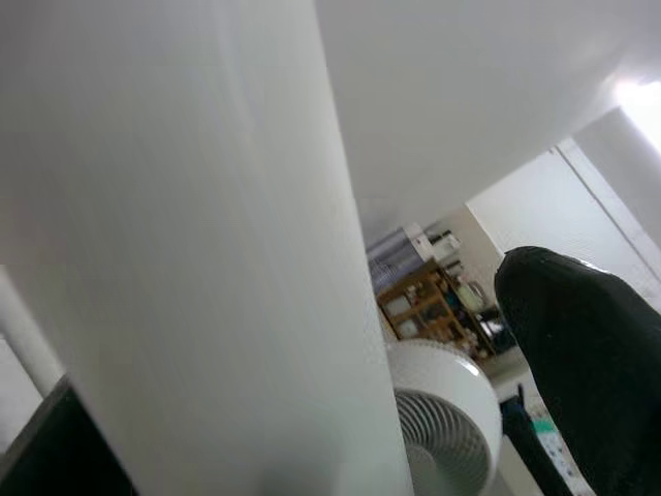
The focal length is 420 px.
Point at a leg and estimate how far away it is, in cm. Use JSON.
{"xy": [197, 238], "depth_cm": 5.5}
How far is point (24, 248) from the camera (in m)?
0.056
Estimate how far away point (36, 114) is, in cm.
4.7
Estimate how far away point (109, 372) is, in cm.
6.1
